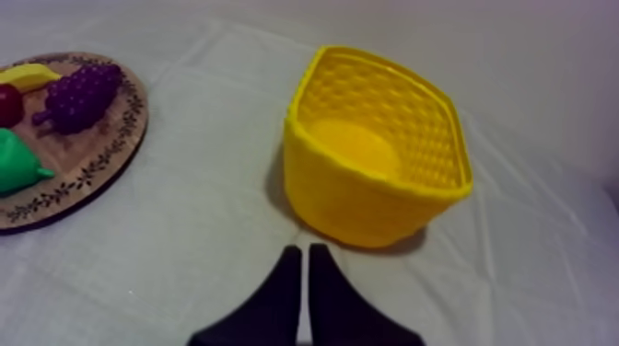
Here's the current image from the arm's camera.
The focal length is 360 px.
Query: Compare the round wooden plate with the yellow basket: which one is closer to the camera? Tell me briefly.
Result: The round wooden plate is nearer the lens.
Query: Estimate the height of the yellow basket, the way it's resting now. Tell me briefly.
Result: It stands 10.8 centimeters high.
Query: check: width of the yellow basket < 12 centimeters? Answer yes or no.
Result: No
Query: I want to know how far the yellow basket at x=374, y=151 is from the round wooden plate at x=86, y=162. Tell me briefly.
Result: About 34.5 centimeters apart.
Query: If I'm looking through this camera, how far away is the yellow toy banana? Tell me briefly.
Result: 32.9 centimeters.
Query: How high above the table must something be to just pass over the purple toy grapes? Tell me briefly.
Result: Its top is 5.0 centimeters up.
